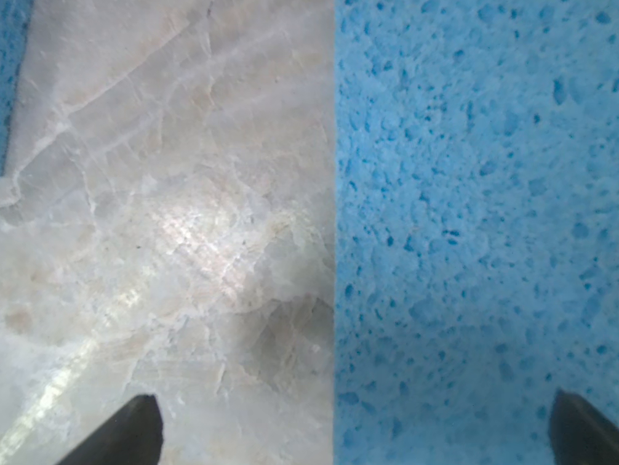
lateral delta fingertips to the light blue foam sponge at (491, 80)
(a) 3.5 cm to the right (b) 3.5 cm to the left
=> (a) 3.5 cm to the right
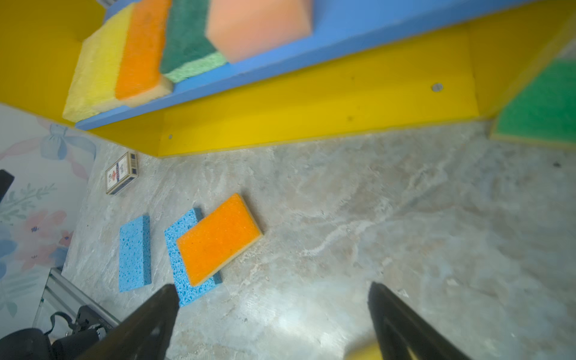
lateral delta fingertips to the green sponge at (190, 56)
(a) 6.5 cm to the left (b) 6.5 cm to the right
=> (a) 6.5 cm to the left
